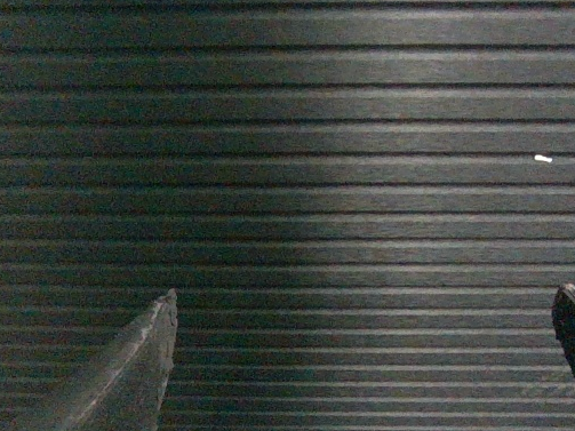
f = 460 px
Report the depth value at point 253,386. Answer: I'd say 39.6 cm.
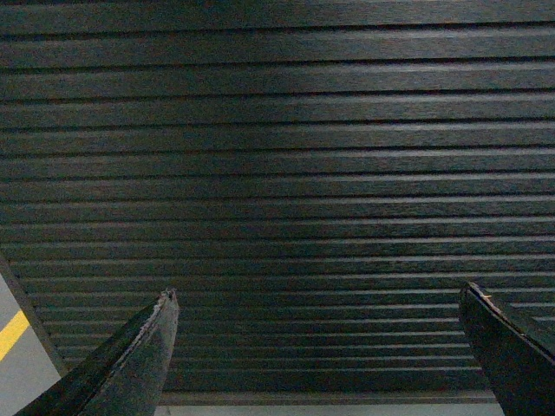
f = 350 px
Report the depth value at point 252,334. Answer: I'd say 39.4 cm.
